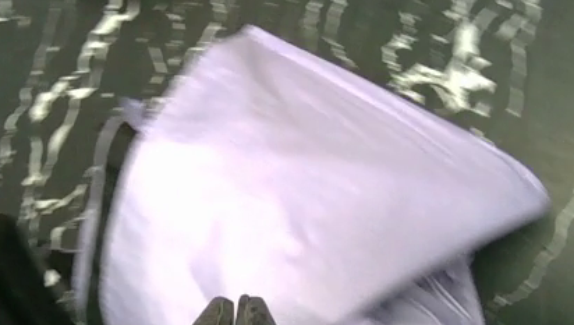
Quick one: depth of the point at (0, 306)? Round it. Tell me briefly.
The point at (0, 306) sits about 8 in away.
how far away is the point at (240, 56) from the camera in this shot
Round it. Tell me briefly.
Looks like 10 in.
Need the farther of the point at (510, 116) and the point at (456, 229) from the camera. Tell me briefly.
The point at (510, 116) is deeper.
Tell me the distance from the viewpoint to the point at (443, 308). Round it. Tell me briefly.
The camera is 9 in from the point at (443, 308).
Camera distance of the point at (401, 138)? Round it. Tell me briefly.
The camera is 9 in from the point at (401, 138).
